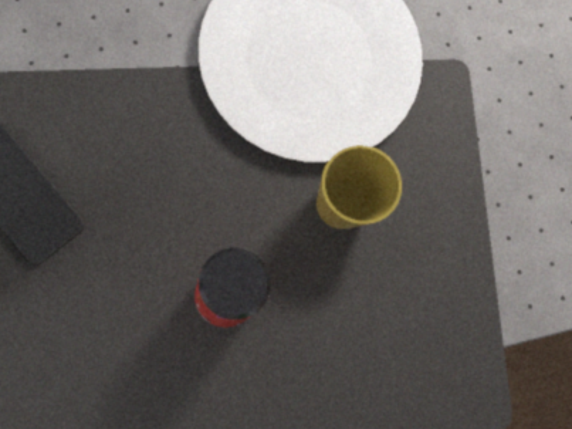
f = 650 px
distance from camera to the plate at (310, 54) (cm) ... 77.6
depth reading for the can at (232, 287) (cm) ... 58.1
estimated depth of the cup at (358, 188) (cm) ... 74.8
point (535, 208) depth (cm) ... 78.4
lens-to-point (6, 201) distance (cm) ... 67.6
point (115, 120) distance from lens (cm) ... 72.5
